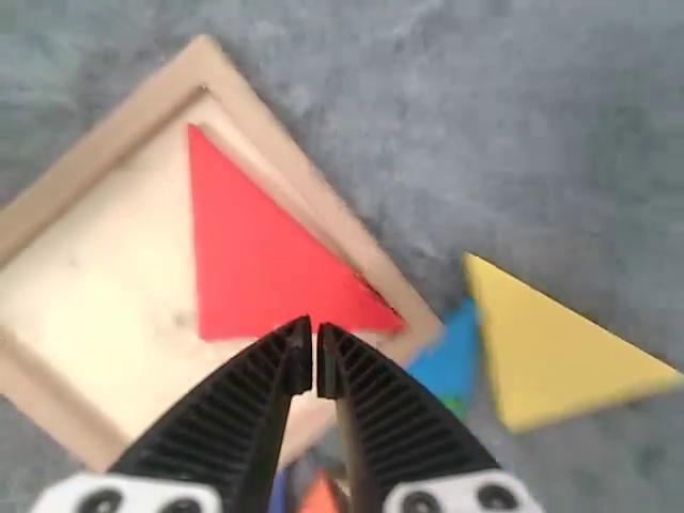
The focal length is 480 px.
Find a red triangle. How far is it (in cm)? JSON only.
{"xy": [264, 271], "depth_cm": 15.7}
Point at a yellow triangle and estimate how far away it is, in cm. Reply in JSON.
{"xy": [557, 366], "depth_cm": 17.4}
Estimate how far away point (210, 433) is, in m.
0.09
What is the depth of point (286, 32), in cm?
15.4
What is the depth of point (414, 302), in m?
0.17
